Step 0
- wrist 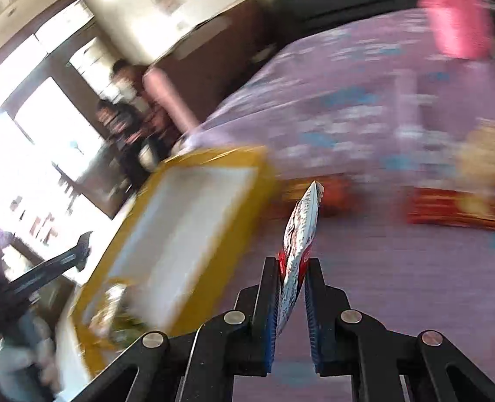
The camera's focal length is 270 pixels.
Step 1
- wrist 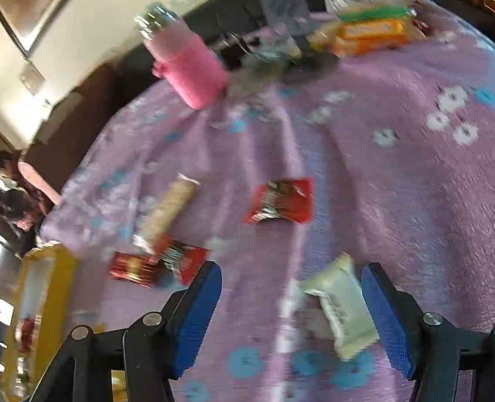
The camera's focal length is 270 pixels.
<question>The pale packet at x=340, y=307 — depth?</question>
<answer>approx. 5.0 inches</answer>
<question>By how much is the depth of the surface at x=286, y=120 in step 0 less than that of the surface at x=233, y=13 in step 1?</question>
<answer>31.3 inches</answer>
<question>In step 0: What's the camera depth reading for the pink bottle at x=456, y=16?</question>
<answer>approx. 7.6 inches</answer>
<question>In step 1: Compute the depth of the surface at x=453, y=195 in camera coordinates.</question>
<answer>approx. 5.3 inches</answer>
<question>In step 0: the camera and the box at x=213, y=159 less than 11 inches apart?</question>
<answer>no</answer>
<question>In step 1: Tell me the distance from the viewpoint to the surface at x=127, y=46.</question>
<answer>approx. 60.5 inches</answer>
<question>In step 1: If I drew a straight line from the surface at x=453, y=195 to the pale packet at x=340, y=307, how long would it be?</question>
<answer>approx. 4.0 inches</answer>
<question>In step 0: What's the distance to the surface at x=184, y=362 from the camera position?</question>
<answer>approx. 2.6 inches</answer>
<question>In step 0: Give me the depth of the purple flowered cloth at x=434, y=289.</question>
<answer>approx. 5.3 inches</answer>
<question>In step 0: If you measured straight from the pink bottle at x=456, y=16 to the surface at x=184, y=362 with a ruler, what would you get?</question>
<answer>approx. 16.0 inches</answer>
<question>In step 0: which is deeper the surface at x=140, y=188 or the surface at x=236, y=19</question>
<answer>the surface at x=140, y=188</answer>
